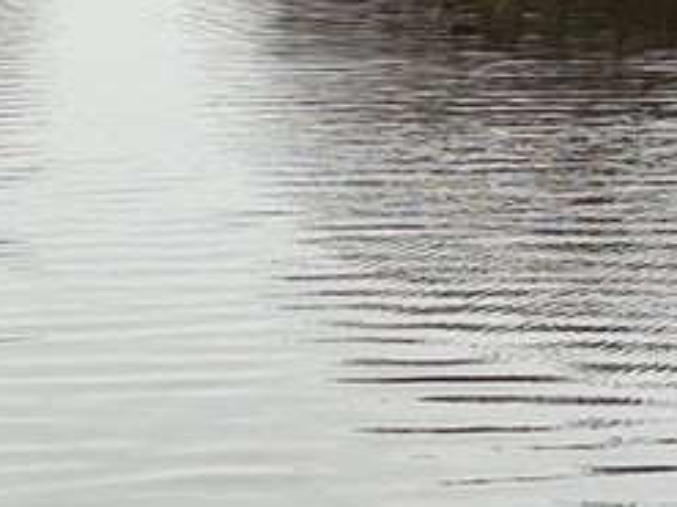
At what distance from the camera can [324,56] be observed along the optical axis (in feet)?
100

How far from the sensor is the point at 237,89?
89.7ft

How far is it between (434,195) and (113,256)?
12.0ft

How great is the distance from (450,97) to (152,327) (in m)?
11.5

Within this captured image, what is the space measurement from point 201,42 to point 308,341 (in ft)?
55.2

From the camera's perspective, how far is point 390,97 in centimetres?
2686

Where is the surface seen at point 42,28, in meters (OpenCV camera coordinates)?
(-4.08, -3.10, 33.66)

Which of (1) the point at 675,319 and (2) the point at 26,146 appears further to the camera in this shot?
(2) the point at 26,146

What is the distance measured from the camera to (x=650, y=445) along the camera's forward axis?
13.4m

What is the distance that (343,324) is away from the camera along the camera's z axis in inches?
632

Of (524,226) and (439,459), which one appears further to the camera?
(524,226)

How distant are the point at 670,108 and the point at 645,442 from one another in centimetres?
1294

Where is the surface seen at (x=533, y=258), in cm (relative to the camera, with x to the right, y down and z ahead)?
(143, 4, 1819)

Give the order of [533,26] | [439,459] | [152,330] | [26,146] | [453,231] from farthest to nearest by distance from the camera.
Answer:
[533,26]
[26,146]
[453,231]
[152,330]
[439,459]

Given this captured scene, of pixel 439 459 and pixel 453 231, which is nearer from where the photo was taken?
pixel 439 459

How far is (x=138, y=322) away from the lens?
1609 centimetres

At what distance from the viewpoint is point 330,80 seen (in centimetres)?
2817

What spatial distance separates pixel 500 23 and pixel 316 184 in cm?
1347

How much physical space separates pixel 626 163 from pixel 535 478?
9999 millimetres

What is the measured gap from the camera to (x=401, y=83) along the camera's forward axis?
28.0 metres

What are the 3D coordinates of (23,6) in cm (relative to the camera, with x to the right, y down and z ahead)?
(-477, -374, 3695)

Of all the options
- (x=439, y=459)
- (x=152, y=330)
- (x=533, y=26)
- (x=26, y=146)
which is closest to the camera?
(x=439, y=459)

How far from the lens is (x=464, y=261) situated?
59.2 ft
